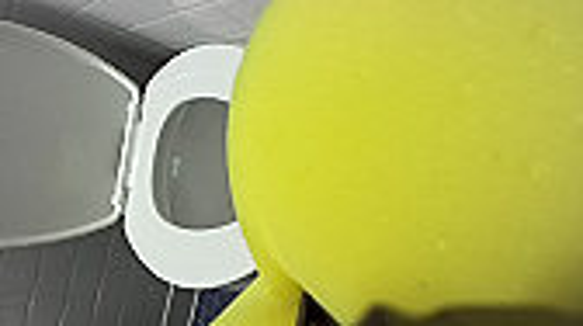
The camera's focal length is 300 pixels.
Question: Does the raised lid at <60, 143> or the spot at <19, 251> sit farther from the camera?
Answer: spot at <19, 251>

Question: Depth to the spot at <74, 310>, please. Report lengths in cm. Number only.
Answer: 82.6

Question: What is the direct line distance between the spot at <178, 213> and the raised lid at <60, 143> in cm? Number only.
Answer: 25.0

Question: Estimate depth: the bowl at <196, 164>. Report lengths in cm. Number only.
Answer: 57.9

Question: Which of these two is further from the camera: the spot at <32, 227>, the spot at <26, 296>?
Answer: spot at <26, 296>

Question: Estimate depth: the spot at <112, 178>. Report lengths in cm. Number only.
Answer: 59.5

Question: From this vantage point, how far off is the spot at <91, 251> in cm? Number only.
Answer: 83.3

